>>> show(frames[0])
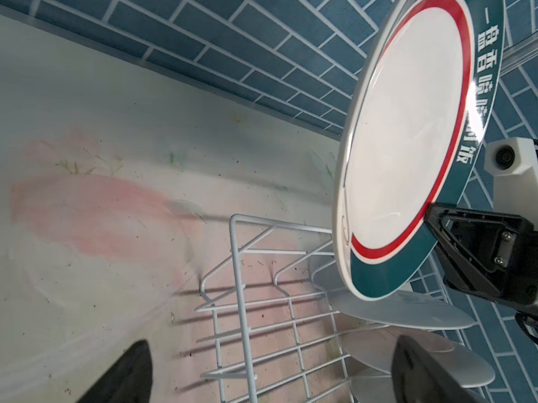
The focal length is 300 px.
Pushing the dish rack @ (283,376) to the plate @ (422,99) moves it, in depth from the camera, closer
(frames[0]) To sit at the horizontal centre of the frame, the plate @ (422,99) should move left.
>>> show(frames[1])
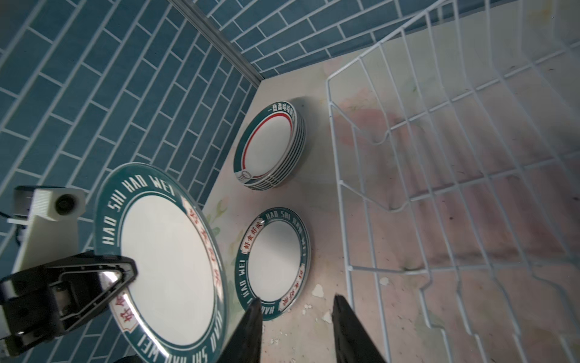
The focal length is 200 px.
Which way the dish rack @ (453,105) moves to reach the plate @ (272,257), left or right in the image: left.
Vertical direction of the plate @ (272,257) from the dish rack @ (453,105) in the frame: down
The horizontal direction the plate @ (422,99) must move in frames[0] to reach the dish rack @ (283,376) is left.
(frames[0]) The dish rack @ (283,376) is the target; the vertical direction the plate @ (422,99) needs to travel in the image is down.
